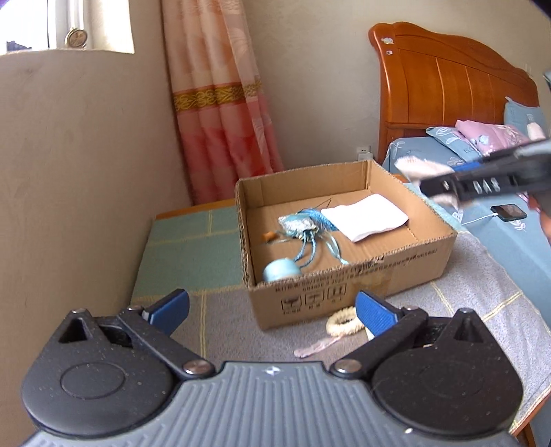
[INFO] depth of the spot at pixel (337, 65) (cm): 104.5
[INFO] depth of the spot at pixel (384, 98) (cm): 102.5
[INFO] depth of the spot at pixel (302, 307) (cm): 25.6
